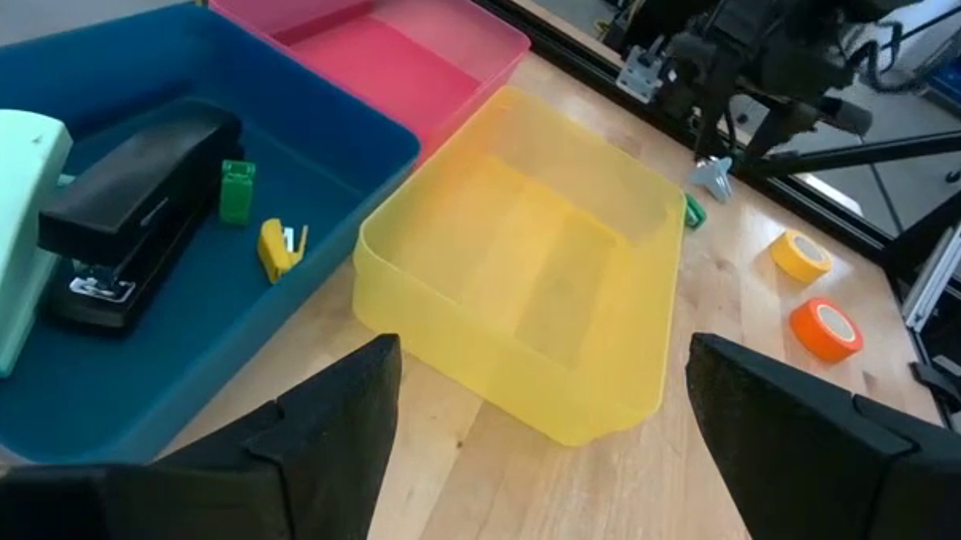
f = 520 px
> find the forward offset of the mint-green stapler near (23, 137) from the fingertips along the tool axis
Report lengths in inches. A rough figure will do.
About 6 inches.
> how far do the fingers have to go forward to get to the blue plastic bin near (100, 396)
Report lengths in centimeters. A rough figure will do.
About 10 centimeters.
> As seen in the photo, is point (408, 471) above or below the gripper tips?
Below.
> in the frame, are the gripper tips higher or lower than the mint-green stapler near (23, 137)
Lower.
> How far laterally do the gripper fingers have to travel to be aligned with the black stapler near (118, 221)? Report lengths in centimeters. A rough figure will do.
Left by 17 centimeters.
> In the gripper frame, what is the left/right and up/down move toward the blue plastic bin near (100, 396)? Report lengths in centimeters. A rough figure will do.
Left by 19 centimeters, down by 8 centimeters.
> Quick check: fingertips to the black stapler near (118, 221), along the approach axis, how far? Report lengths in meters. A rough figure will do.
About 0.11 meters.
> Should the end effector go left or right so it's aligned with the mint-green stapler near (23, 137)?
Left.
